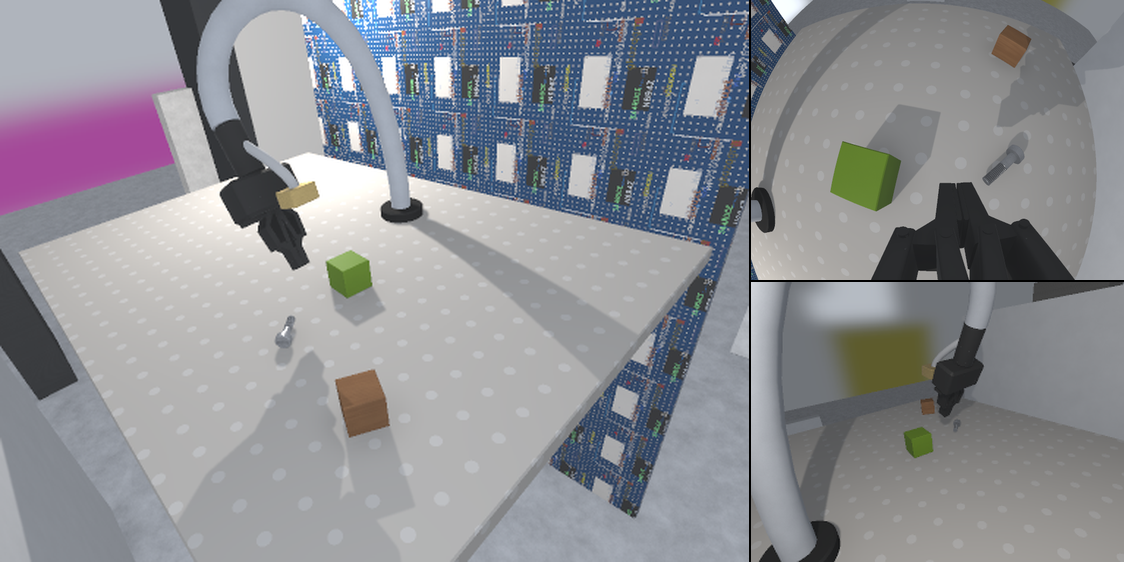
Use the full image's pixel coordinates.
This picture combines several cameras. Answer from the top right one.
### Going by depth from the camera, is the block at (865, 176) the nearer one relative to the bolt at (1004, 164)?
Yes

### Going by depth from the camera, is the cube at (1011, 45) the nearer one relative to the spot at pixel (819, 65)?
Yes

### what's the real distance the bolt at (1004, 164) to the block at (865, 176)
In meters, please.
0.139 meters

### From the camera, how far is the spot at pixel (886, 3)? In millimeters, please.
1580 millimeters

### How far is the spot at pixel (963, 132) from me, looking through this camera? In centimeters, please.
17.8 centimeters

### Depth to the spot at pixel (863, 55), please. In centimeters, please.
20.9 centimeters

